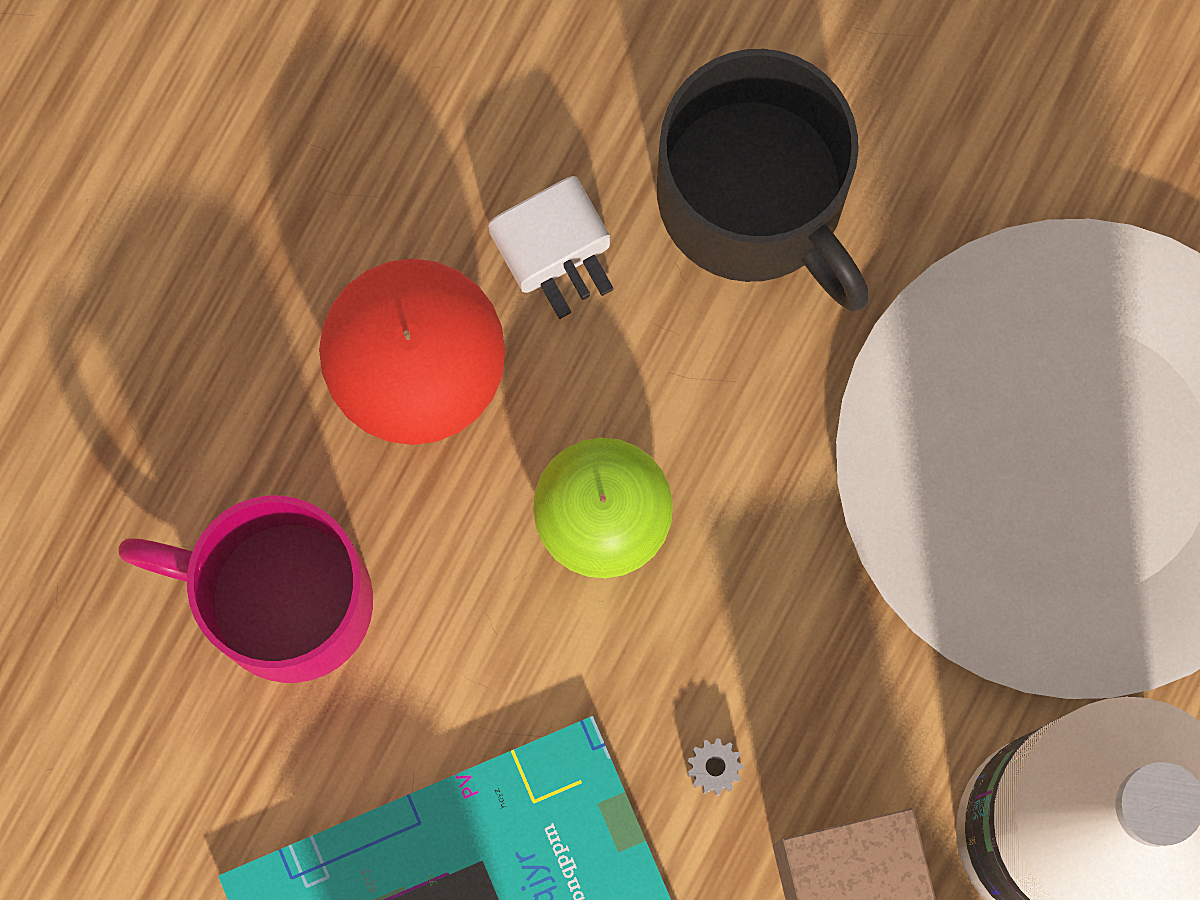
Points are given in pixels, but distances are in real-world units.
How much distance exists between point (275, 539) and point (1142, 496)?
1.286 feet

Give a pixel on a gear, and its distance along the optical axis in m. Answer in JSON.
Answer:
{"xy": [724, 758], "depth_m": 1.564}

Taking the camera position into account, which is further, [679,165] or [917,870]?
[679,165]

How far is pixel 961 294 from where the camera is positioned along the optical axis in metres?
1.598

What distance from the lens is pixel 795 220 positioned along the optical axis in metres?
1.612

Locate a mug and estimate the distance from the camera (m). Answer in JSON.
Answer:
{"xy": [271, 587], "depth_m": 1.590}

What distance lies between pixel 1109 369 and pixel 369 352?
33.8cm

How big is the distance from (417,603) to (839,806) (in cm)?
21.0

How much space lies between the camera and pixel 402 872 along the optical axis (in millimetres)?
1562

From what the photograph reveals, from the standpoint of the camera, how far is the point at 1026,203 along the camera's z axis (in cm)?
161.8

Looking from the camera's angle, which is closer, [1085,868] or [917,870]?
[1085,868]

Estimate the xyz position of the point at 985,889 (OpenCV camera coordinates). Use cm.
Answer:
(16.8, 19.2, 153.9)

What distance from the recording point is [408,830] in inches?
61.61

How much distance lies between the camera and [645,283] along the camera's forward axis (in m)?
1.613

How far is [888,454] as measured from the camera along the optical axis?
159.0 cm

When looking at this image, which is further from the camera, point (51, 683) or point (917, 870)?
point (51, 683)

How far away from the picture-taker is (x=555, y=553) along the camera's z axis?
1.558m

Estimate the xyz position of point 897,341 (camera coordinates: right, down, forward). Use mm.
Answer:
(134, -49, 1594)

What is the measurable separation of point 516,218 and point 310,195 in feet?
0.336
